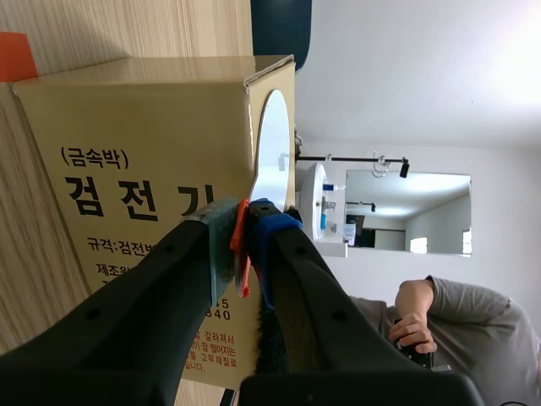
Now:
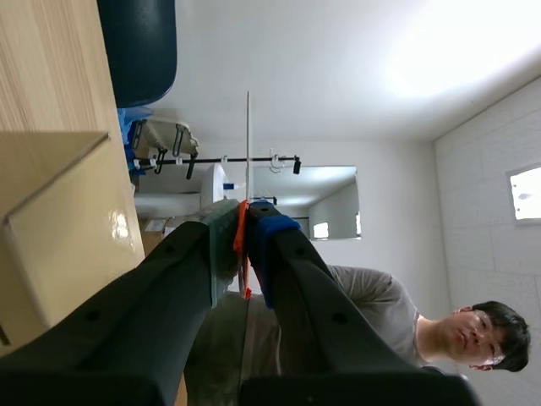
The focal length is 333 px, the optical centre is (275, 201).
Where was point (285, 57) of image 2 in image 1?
[403, 53]
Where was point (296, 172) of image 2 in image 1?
[403, 175]
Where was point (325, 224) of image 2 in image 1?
[425, 239]
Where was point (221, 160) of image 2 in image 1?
[325, 158]
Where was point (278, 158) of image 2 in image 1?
[385, 159]
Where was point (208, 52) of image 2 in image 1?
[323, 49]
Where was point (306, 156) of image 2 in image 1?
[414, 161]
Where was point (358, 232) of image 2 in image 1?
[467, 251]
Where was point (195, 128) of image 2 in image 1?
[302, 127]
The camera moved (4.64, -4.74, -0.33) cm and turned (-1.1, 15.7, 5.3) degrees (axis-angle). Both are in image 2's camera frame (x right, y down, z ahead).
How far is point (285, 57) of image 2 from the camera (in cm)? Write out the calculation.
Same point in image 1: (403, 53)
Lens distortion: small
Corrected for the turn = (403, 53) rotated by (1.1, -15.7, -5.3) degrees = (293, 48)
Shift in y = 48 - 57 = -9 px, too small to triangulate
Depth ≈ 152.4 cm
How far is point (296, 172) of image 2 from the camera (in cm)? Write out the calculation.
Same point in image 1: (403, 175)
Lens distortion: small
Corrected for the turn = (403, 175) rotated by (1.1, -15.7, -5.3) degrees = (303, 163)
Shift in y = 163 - 172 = -9 px, too small to triangulate
Depth ≈ 192.2 cm
